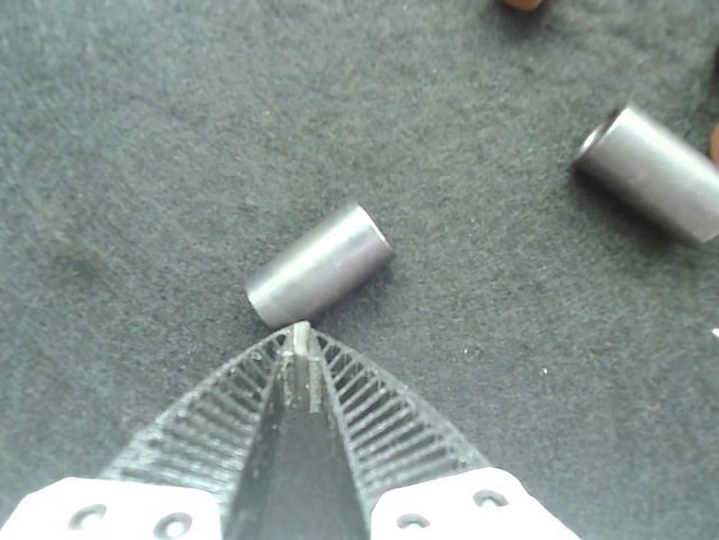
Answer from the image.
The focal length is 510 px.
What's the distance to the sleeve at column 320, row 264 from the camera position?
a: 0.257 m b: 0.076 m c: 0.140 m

c

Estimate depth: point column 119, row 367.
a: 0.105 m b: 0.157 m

b

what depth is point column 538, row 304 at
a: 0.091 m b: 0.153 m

b

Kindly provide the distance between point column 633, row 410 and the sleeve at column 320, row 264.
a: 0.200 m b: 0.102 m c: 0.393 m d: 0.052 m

b

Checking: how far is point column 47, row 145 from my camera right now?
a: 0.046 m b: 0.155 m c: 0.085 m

b

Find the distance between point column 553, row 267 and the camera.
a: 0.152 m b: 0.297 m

a

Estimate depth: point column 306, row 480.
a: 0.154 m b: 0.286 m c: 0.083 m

a

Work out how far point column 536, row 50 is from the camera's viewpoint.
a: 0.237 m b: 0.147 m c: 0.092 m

b

